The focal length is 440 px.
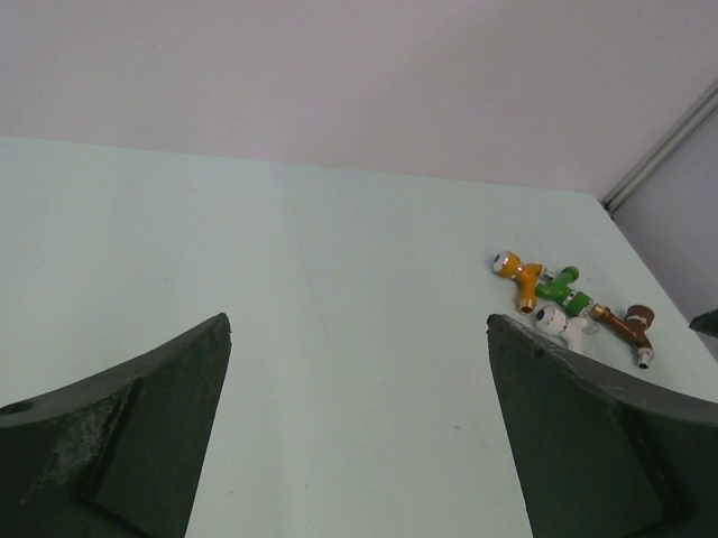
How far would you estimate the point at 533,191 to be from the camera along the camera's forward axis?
0.883 m

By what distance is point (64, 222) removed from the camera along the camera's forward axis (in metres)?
0.534

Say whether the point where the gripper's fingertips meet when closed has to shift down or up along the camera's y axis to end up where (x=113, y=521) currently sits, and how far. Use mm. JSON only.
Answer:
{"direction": "down", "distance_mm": 29}

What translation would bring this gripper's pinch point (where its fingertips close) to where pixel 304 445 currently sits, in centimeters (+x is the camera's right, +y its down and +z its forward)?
(-5.8, 16.1, 30.2)

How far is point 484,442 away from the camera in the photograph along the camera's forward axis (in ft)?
1.677

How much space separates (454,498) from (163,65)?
0.617 meters

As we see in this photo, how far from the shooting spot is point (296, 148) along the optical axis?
0.694 metres

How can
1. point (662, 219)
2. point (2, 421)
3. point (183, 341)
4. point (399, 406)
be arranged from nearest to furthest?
point (2, 421) < point (183, 341) < point (399, 406) < point (662, 219)

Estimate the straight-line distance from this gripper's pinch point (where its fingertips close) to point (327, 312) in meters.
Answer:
0.416

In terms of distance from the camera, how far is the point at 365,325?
1.855 ft

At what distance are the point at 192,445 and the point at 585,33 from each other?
0.751 m

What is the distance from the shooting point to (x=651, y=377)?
65.4 cm

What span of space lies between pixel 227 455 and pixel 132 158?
0.448m

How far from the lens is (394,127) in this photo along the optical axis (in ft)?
2.294

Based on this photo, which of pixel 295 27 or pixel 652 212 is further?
pixel 652 212

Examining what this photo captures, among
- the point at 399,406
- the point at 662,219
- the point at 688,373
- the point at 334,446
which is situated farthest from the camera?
the point at 662,219

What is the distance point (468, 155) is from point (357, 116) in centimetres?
22.9

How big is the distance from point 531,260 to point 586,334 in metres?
0.149

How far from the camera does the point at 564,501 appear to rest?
0.093m

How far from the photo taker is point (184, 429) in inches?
4.40

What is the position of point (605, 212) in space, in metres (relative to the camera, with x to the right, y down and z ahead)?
(0.511, -0.127, 0.917)

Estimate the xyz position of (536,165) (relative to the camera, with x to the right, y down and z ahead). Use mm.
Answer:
(335, -206, 839)

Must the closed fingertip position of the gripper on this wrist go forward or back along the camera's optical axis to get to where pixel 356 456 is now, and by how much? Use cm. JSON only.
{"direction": "forward", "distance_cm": 30.9}

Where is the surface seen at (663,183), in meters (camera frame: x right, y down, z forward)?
(0.608, -0.180, 0.877)

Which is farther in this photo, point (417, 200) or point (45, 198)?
point (417, 200)

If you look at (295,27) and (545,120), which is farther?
(545,120)

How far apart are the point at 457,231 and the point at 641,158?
18.54 inches
